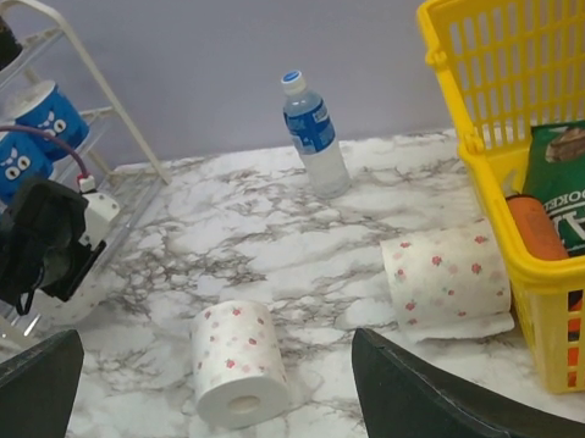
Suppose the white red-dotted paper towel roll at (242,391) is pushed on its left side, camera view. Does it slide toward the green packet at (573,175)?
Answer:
yes
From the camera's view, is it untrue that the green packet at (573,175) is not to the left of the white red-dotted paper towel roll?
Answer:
no
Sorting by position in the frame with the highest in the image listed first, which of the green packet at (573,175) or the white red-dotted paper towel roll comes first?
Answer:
the green packet
